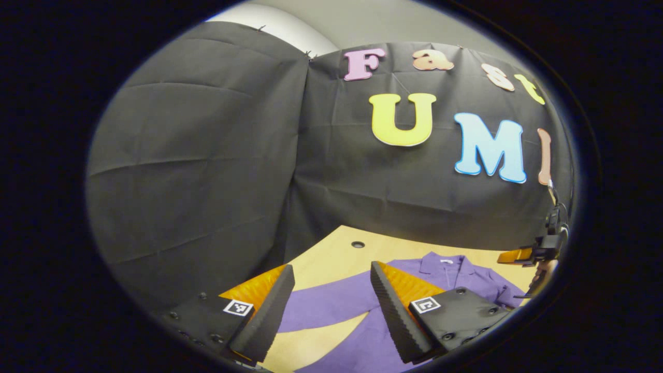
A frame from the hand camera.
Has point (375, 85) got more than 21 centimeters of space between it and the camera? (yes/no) yes
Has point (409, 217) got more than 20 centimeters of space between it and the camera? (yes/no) yes
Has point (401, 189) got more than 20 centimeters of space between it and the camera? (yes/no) yes
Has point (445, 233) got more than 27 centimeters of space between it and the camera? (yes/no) yes
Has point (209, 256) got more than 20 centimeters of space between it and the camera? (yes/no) yes
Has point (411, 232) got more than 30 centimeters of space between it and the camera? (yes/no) yes
